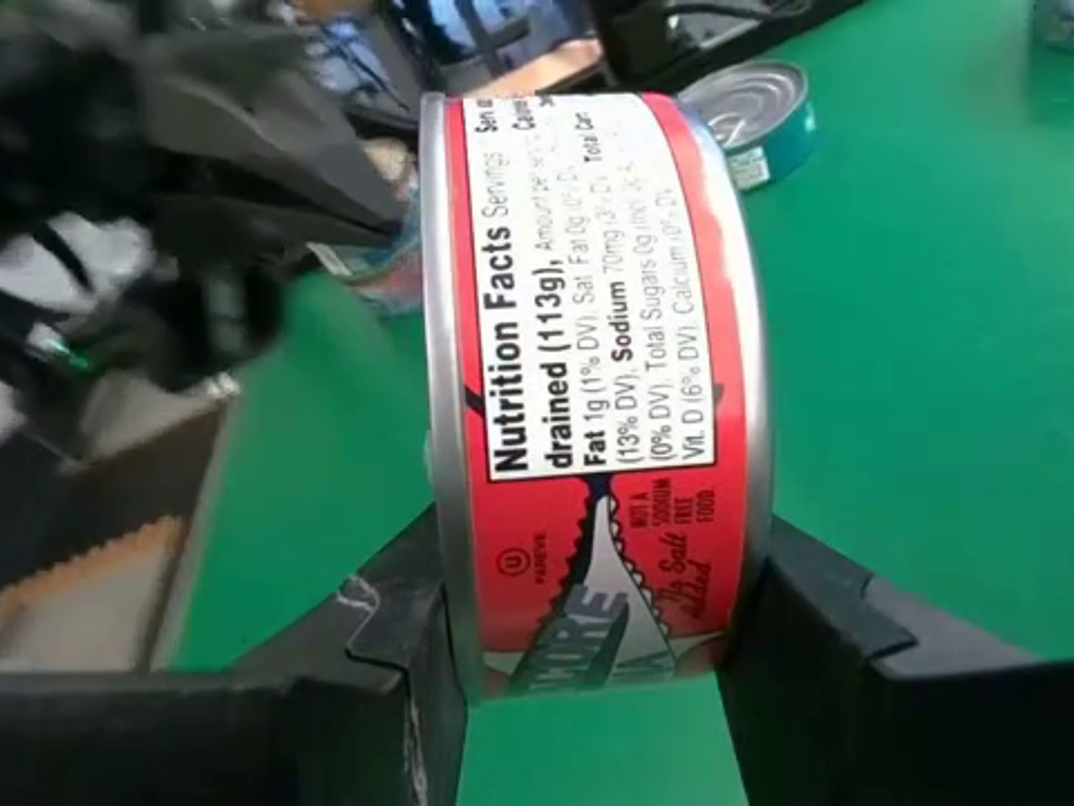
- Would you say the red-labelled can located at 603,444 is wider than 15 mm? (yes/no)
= yes
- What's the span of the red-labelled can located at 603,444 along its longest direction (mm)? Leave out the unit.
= 69
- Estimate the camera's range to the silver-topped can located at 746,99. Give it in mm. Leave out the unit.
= 414
